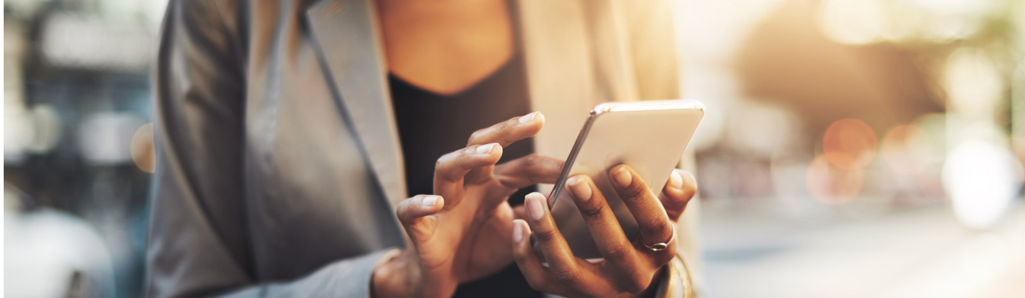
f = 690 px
Q: Estimate, in the real 3D scene, the distance from the spot at pixel (526, 250) to the spot at pixel (357, 174).
A) 316 millimeters B) 208 millimeters
A: B
Q: depth of the smartphone at (628, 147)
A) 431 millimeters B) 254 millimeters
A: A
Q: need distance the smartphone at (628, 147) to the black top at (456, 120)
A) 104 millimeters B) 192 millimeters
A: B
Q: Work out how far the black top at (456, 120) is from the camera's viewpoint.
A) 580 millimeters B) 302 millimeters C) 2136 millimeters D) 1113 millimeters
A: A
Q: How far is the spot at pixel (343, 48) from me, looking through this camera?
A) 604 millimeters B) 1006 millimeters
A: A
